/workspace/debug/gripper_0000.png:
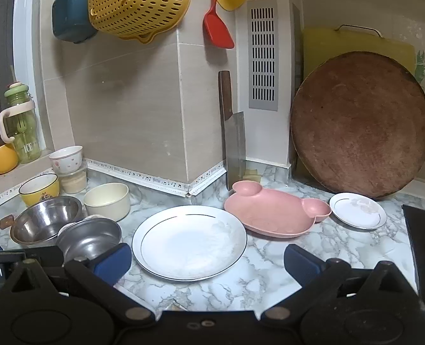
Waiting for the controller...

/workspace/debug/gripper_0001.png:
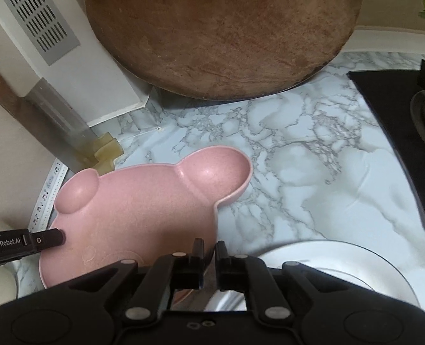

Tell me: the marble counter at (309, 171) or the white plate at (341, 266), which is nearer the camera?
The white plate

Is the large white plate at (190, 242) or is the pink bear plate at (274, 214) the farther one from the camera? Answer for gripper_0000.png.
The pink bear plate

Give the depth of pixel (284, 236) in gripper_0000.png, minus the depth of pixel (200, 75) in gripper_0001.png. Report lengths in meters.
0.072 meters

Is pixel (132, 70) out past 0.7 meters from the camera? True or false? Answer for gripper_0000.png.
False

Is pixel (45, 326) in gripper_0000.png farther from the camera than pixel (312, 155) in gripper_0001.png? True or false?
False

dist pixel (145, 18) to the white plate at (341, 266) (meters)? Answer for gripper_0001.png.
About 0.354 meters

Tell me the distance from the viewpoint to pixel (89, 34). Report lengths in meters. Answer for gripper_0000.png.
About 0.467 meters

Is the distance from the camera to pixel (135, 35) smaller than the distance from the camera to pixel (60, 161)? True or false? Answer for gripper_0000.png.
True

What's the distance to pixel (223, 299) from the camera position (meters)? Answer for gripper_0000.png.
About 0.314 meters

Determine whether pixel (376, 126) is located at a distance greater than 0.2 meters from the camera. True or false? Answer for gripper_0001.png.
True

